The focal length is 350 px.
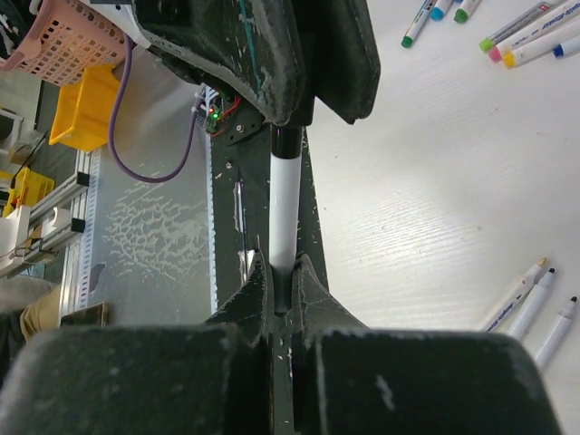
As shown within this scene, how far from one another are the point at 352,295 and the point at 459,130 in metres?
0.183

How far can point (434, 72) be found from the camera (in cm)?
34.6

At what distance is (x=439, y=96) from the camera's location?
338 mm

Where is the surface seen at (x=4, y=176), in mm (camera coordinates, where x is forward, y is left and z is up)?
(3404, 2770, 412)

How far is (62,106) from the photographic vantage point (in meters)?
0.761

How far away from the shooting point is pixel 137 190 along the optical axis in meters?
0.632

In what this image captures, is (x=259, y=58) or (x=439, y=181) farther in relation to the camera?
(x=439, y=181)

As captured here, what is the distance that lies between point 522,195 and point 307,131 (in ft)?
0.781

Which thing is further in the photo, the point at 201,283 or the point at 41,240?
the point at 41,240

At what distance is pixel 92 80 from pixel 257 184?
51.0 cm

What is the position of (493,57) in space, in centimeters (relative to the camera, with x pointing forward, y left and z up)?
(31.2, -18.1, 14.3)

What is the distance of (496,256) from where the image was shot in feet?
0.919

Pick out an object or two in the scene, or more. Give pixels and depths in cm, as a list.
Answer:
- white marker barrel (284, 198): 10.8 cm

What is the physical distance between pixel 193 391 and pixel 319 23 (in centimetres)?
7.7

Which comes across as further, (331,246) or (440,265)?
(331,246)

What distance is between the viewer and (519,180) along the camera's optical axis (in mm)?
282

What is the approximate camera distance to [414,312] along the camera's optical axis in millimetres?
308

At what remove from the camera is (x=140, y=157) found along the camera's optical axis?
654 mm
